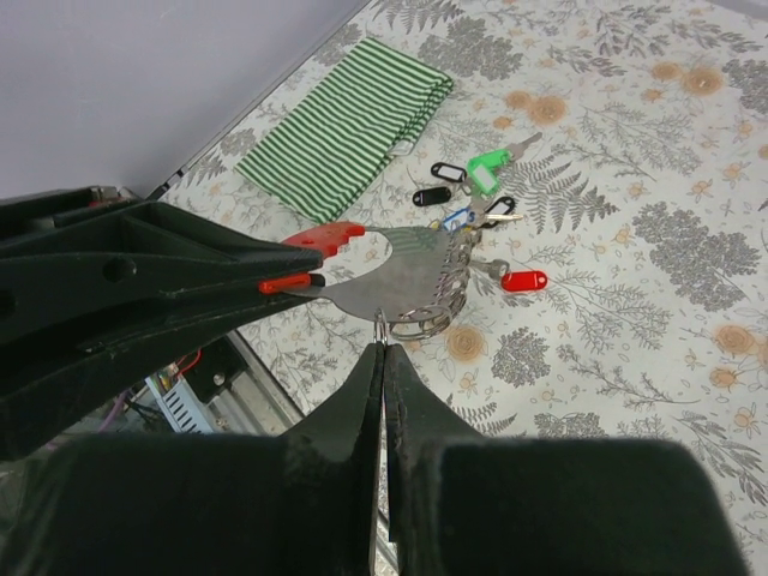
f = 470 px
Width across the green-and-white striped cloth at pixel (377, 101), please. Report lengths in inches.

Approximately 11 inches

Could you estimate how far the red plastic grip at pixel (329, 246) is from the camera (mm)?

Approximately 196 millimeters

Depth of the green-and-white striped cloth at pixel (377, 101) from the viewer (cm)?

Approximately 64 centimeters

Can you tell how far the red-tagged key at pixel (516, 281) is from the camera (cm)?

Approximately 51 centimeters

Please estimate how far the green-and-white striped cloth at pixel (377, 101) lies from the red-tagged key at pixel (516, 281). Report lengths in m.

Approximately 0.32 meters

